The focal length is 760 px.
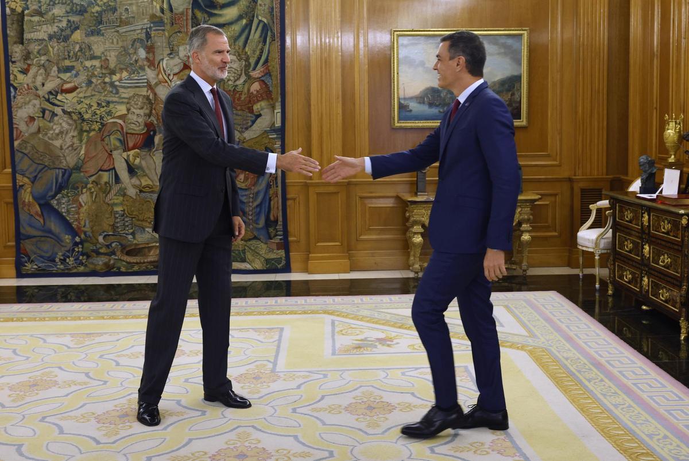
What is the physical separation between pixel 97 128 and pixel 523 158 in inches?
170

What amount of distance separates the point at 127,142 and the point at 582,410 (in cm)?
545

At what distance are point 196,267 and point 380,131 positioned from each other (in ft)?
14.0

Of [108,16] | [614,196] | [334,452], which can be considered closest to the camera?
[334,452]

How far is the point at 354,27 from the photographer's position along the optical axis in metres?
7.57

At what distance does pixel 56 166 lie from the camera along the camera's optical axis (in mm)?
7672

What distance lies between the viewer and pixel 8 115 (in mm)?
7609

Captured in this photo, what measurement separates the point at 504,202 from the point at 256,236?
16.1ft

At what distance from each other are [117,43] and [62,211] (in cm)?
179

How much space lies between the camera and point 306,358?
4684mm

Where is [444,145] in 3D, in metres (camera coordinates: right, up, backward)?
(0.44, 0.37, -3.36)

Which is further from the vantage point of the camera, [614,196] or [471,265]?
[614,196]

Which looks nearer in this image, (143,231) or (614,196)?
(614,196)

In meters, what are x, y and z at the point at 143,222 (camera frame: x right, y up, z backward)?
(-2.05, 0.08, -7.75)

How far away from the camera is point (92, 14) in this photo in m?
7.49

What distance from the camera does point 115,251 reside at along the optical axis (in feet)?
25.6

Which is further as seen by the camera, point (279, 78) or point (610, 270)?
point (279, 78)

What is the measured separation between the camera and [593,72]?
297 inches

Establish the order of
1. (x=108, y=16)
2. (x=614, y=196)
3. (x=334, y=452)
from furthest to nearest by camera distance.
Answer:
(x=108, y=16), (x=614, y=196), (x=334, y=452)

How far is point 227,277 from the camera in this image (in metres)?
3.84

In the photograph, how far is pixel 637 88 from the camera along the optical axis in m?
7.19

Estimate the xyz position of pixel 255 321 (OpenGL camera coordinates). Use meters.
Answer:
(-0.66, -0.67, -5.66)

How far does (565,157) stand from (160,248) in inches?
206
